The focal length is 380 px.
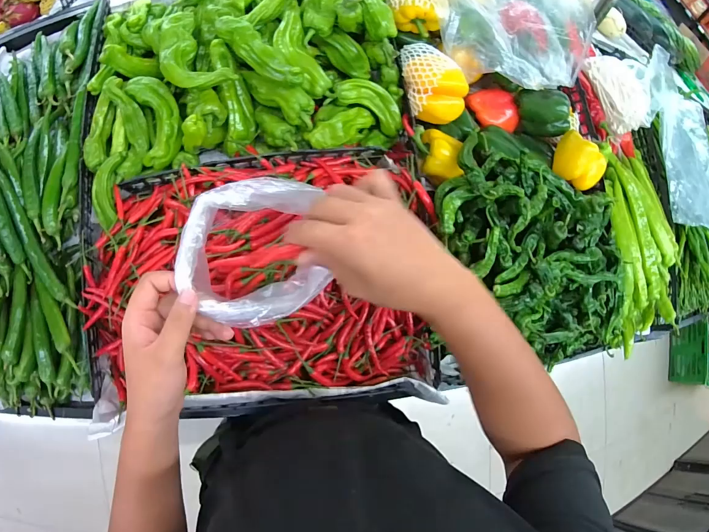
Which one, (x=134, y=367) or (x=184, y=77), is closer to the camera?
(x=134, y=367)

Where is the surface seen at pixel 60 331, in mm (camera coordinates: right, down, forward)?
(-395, 86, 393)

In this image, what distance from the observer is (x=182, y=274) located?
0.958 ft

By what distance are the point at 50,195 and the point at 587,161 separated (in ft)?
2.81

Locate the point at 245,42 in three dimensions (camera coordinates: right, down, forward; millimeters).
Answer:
(-137, -311, 440)

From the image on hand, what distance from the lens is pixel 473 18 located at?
1.740 feet

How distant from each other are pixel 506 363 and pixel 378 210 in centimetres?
16.8

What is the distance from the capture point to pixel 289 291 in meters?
0.36

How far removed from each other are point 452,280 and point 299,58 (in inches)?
15.23

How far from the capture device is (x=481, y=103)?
2.039ft

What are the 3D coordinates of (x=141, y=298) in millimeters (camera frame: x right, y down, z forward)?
(-173, 26, 274)

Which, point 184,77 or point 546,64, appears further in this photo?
point 546,64

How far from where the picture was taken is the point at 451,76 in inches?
19.68

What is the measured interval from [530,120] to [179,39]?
59.6 cm

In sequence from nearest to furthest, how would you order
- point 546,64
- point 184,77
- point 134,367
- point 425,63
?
point 134,367 → point 184,77 → point 425,63 → point 546,64

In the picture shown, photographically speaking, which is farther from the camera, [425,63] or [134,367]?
[425,63]

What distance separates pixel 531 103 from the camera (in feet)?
1.94

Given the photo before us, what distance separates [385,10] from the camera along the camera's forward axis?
480 mm

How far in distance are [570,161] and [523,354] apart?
1.410 ft

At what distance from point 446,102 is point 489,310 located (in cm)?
35.8

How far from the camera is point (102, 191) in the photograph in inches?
16.74

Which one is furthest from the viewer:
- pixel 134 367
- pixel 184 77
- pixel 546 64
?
pixel 546 64

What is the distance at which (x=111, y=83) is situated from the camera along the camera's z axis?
1.367 feet
